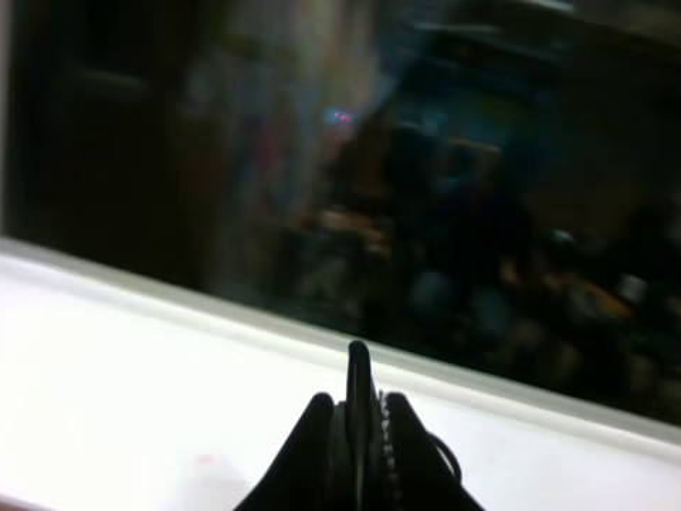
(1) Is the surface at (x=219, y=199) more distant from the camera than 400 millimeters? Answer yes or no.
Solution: Yes.
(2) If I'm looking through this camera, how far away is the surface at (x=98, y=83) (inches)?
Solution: Approx. 21.8 inches.
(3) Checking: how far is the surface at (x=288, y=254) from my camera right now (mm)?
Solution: Approx. 589 millimeters.
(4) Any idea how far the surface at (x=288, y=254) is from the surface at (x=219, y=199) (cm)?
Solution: Approx. 10.9 centimeters.
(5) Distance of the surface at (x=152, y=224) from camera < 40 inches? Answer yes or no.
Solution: Yes.
